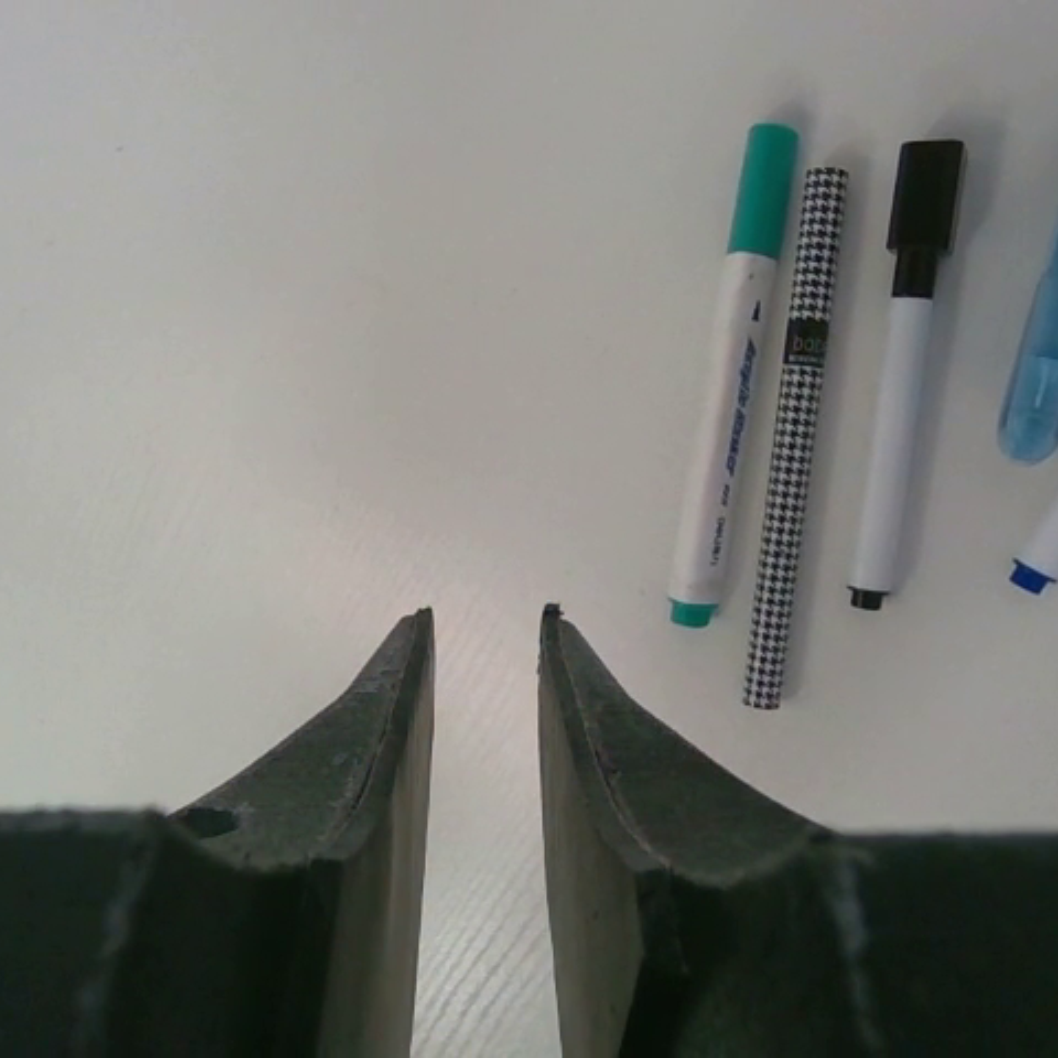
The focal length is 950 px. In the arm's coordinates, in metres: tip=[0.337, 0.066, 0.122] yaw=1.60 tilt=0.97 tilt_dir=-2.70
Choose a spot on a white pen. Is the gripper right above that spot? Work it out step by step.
White pen: pixel (926, 188)
Going straight down, the gripper lands at: (691, 584)
Offset right in the image ~ 0.054 m
Offset up in the image ~ 0.088 m
Image right, in the arm's axes = (cos(yaw), sin(yaw)) = (cos(1.60), sin(1.60)) = (-0.029, 1.000)
Image up, in the arm's axes = (-sin(yaw), cos(yaw)) = (-1.000, -0.029)
Move = offset right * image right + offset up * image up = 0.054 * (-0.029, 1.000) + 0.088 * (-1.000, -0.029) = (-0.090, 0.051) m
New position = tip + move = (0.337, 0.066) + (-0.090, 0.051) = (0.247, 0.117) m
Length of the move = sqrt((-0.090)**2 + 0.051**2) = 0.103 m
Lined up (within 0.02 m)? 0.103 >= 0.02, so no
